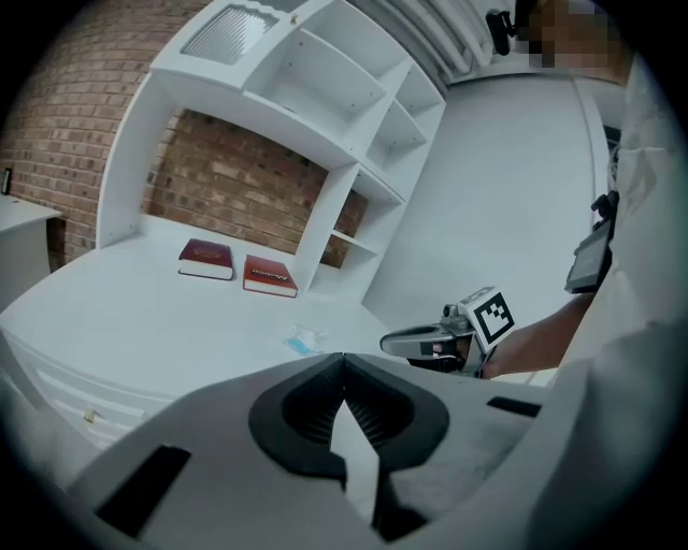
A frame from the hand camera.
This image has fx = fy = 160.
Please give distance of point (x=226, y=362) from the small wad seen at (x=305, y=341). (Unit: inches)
6.0 in.
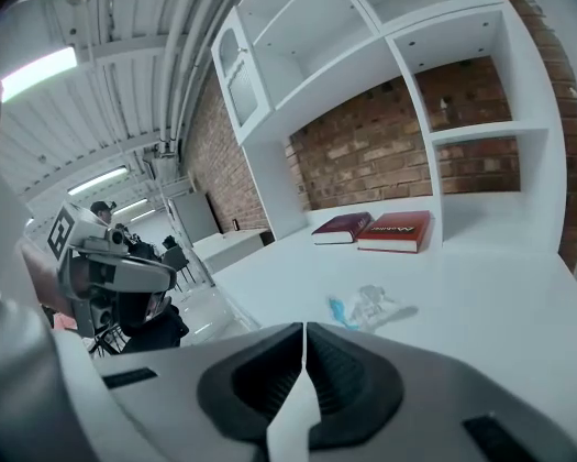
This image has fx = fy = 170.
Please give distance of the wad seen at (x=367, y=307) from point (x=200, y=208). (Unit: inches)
109.2 in.
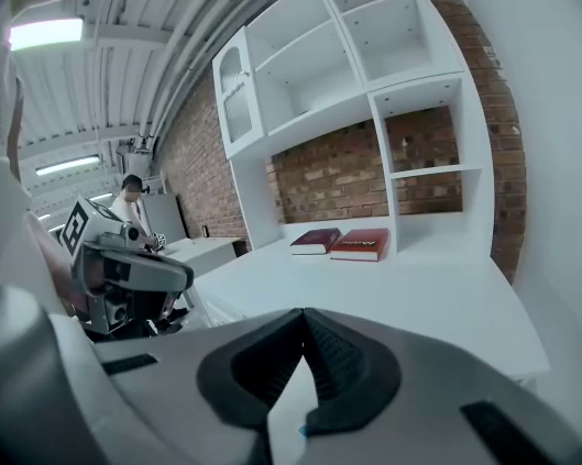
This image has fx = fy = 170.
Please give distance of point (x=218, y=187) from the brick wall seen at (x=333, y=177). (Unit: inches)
46.9 in.
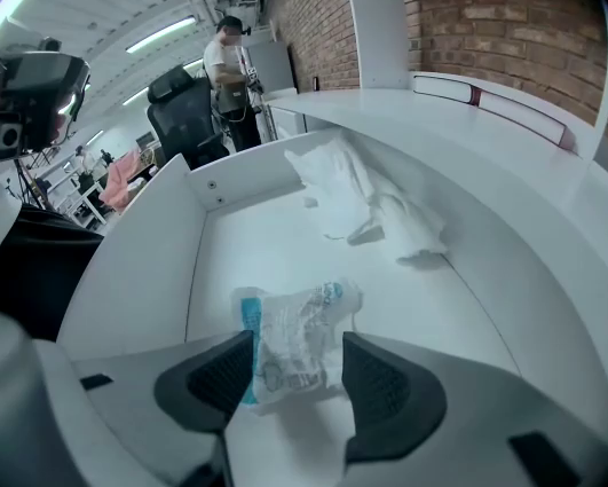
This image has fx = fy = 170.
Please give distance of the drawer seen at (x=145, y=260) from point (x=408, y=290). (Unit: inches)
9.7 in.
